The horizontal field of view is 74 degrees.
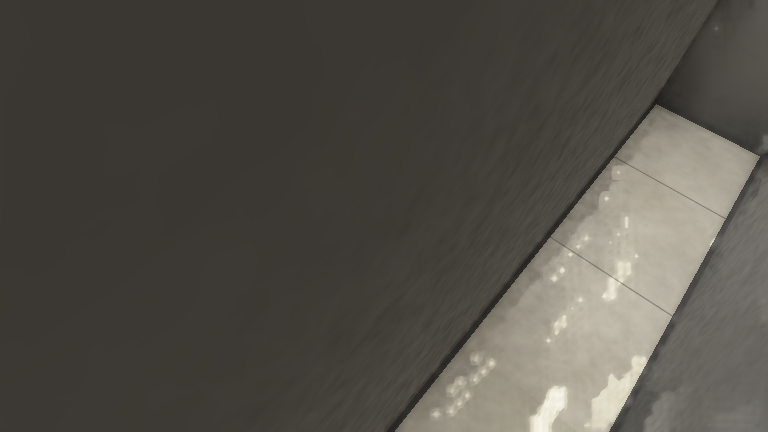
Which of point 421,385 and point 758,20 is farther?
point 758,20

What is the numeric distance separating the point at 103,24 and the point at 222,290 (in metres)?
0.21

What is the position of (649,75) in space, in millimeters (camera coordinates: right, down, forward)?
(956, -506, 1820)

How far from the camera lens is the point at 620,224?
89.54 inches

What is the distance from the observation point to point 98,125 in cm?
20.8

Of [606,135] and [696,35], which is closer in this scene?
[606,135]

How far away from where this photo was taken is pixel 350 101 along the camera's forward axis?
34.9 cm

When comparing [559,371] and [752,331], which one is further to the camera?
[559,371]

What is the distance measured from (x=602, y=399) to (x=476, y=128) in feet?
5.18

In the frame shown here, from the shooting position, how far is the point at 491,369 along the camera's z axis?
185.3 cm

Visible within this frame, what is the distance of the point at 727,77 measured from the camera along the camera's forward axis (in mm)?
2472

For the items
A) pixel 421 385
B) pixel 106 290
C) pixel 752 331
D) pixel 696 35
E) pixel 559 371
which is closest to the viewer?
pixel 106 290

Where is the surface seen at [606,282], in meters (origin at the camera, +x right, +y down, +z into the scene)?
(0.922, 0.275, 2.094)

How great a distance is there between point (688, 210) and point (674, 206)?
0.207 feet

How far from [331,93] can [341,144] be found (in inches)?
2.13

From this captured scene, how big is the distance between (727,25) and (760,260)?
1.35 metres

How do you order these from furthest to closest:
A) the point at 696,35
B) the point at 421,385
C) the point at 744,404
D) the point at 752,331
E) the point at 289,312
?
1. the point at 696,35
2. the point at 421,385
3. the point at 752,331
4. the point at 744,404
5. the point at 289,312

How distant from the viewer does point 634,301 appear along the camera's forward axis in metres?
2.05

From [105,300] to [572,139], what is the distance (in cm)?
117.7

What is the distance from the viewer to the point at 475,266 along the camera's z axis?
3.899 feet

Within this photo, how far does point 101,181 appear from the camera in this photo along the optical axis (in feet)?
0.74

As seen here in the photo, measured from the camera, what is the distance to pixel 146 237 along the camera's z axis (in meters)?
0.27

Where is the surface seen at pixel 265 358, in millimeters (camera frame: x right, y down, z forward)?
(-116, 139, 494)
